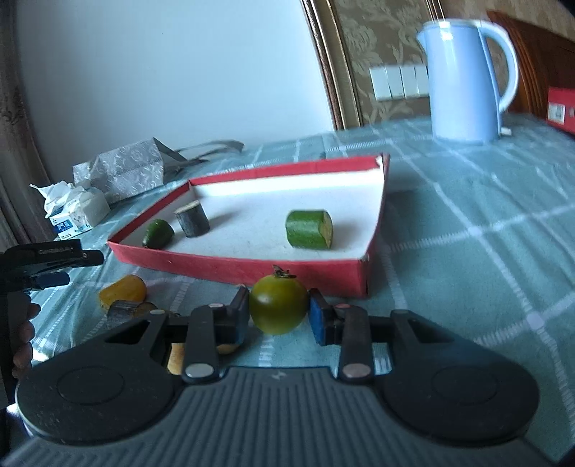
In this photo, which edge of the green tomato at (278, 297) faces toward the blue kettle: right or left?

right

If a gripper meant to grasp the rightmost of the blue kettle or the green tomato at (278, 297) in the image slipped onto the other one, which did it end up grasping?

the green tomato

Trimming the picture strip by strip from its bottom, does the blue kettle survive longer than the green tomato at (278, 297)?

yes

